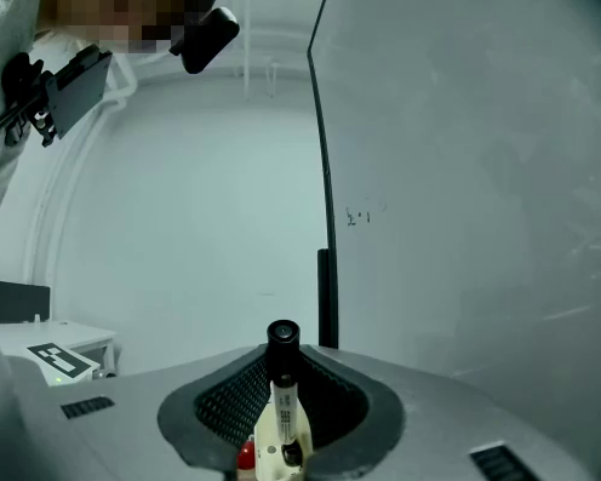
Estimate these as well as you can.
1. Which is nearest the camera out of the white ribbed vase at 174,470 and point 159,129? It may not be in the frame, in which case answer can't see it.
can't see it
